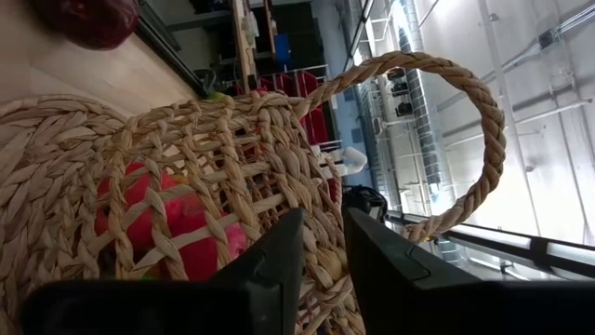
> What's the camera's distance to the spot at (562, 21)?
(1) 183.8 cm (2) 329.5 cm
(1)
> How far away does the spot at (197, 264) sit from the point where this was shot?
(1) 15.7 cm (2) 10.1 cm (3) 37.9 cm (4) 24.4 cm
(1)
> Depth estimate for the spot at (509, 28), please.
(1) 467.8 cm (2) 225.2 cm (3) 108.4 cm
(2)
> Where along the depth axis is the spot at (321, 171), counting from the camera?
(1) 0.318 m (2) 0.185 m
(2)
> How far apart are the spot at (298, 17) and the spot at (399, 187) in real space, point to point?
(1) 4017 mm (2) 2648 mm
(2)
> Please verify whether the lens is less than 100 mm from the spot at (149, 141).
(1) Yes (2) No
(2)
